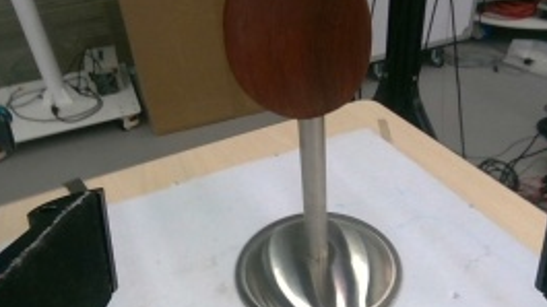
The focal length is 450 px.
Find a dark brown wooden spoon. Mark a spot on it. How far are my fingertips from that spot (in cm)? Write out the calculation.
Where the fingertips would meet: pixel (312, 213), depth ≈ 11.2 cm
Dark brown wooden spoon: pixel (296, 5), depth ≈ 20.5 cm
Forward = object depth - fingertip depth = 20.5 - 11.2 = 9.3 cm
Right of the fingertips ≈ 0.0 cm
Down from the fingertips ≈ -9.0 cm
Total distance = √(forward² + right² + down²) = √(9.3² + 0.0² + (-9.0)²) = 12.9 cm
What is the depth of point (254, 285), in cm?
39.3
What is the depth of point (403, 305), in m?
0.366
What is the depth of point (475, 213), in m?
0.449
